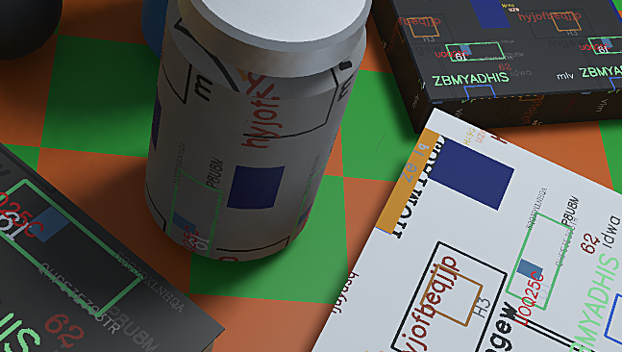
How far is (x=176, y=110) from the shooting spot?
1.154ft

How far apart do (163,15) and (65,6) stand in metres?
0.057

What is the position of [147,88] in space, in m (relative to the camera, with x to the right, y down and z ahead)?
(-0.065, -0.035, 0.447)

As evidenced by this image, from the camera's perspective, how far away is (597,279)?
401 millimetres

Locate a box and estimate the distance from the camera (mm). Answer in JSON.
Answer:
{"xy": [504, 33], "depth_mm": 474}

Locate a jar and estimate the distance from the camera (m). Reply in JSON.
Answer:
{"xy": [253, 87], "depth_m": 0.328}

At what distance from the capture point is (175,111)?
352mm

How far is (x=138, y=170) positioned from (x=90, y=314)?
80 millimetres

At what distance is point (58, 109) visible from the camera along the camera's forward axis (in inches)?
17.03

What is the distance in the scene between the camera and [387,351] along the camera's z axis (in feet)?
1.203

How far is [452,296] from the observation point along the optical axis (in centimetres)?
38.4

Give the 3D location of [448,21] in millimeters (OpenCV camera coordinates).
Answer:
(58, -65, 472)

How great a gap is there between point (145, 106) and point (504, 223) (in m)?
0.147

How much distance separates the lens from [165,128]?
364mm

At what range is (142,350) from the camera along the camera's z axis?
1.161 feet
